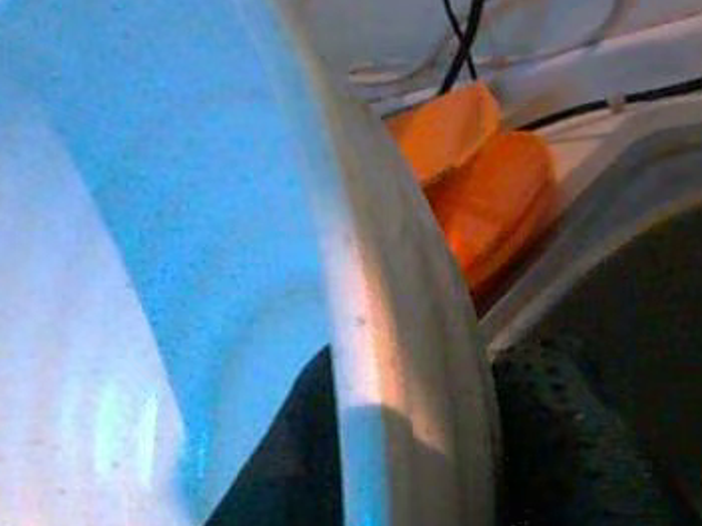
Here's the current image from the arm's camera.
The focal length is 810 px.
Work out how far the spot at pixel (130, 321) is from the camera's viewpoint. 184 millimeters
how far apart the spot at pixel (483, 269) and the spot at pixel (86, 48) 256 millimeters
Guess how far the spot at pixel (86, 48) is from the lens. 149 millimeters
